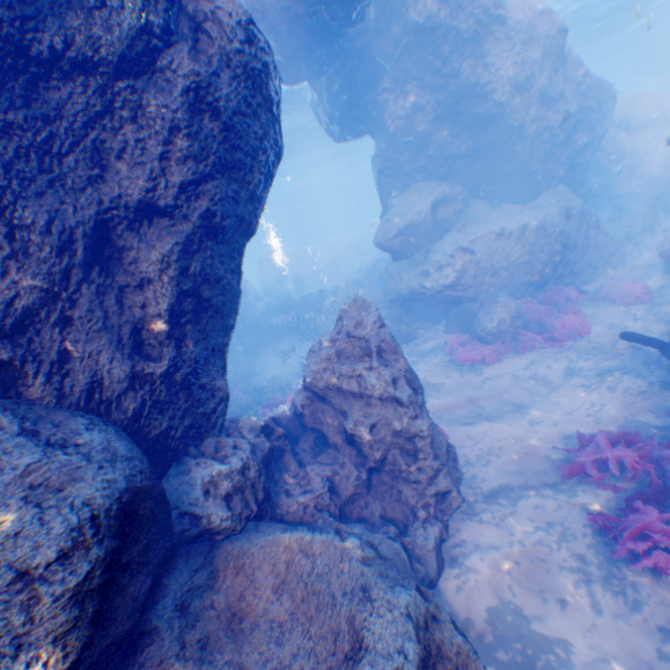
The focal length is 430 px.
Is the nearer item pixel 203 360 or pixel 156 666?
pixel 156 666

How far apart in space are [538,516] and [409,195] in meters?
12.9

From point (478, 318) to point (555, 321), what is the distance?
2.24m

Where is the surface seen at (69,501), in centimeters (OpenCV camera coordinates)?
(-196, 124, 309)

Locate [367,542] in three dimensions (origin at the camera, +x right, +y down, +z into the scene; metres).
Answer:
(0.42, 2.71, 5.47)

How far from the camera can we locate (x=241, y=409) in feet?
47.9

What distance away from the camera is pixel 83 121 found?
15.2 feet

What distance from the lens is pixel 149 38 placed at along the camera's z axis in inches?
184

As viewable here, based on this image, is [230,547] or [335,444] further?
[335,444]

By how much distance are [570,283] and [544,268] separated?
1.76 metres

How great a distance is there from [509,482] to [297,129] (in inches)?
1205

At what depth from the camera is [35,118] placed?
14.3 ft

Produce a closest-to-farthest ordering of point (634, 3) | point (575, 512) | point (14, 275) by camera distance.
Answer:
point (14, 275), point (575, 512), point (634, 3)

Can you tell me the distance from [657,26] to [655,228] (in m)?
37.1

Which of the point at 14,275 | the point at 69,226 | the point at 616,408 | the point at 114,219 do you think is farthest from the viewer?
the point at 616,408

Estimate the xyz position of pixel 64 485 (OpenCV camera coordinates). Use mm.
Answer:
(-2061, 1151, 3182)

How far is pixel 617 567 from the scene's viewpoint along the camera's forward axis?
6180mm

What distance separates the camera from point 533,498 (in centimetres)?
775

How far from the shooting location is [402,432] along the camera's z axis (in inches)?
273

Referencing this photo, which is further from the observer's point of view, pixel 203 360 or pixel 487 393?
pixel 487 393

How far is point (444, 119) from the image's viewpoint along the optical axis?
15.7 metres

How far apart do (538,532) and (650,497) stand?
1.84m

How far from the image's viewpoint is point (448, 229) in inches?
666
